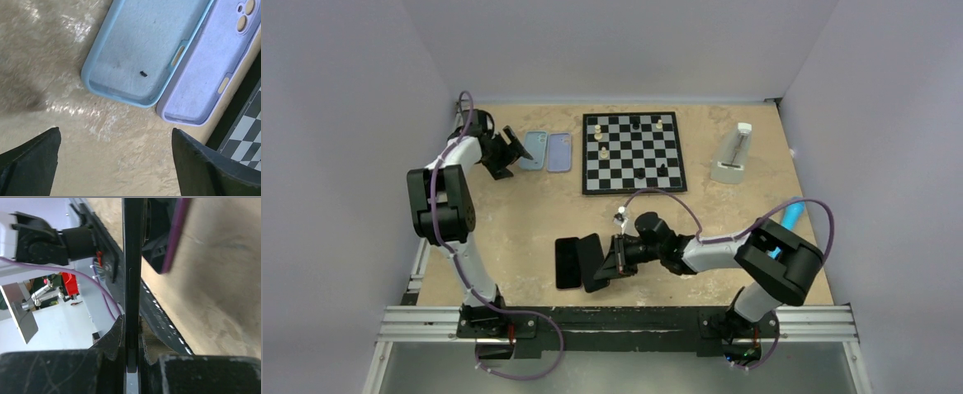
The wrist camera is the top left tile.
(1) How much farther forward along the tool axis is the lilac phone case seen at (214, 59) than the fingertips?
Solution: about 9.5 centimeters
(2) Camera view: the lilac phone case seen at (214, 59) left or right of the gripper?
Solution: right
